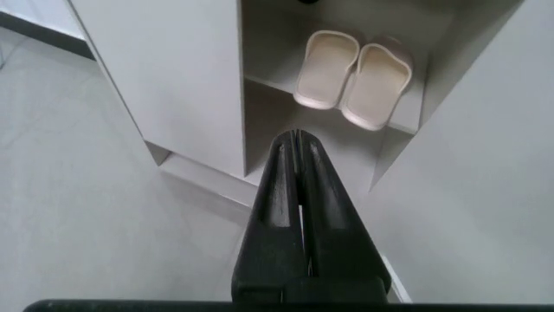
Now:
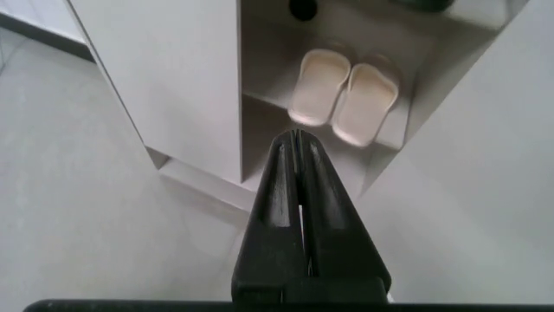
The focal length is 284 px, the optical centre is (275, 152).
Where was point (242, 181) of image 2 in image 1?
[246, 175]
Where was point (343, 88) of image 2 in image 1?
[352, 70]
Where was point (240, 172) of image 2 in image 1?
[243, 165]
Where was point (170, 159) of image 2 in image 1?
[171, 153]
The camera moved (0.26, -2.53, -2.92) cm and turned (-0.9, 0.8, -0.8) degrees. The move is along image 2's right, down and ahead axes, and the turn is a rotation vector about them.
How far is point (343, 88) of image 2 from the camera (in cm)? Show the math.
Match in image 1: (352, 70)
Lens distortion: small
Corrected for the turn = (352, 70) rotated by (0.9, -0.8, 0.8) degrees = (349, 67)
Parallax in y = 67 - 88 = -21 px
Pixels from centre = 67 - 152 = -85 px
Depth = (focal length × move down - pixels from centre × move ahead) / parallax = (284 × (-2.53) - (-85) × (-2.92)) / (-21) = (-718.52 - 248.2) / (-21) = -966.72 / (-21) = 46.0 cm
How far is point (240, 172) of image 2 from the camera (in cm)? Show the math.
Match in image 1: (243, 165)
Lens distortion: small
Corrected for the turn = (243, 165) rotated by (0.9, -0.8, 0.8) degrees = (239, 160)
Parallax in y = 160 - 172 = -12 px
Pixels from centre = 160 - 152 = 8 px
Depth = (focal length × move down - pixels from centre × move ahead) / parallax = (284 × (-2.53) - 8 × (-2.92)) / (-12) = (-718.52 - (-23.36)) / (-12) = -695.16 / (-12) = 57.9 cm
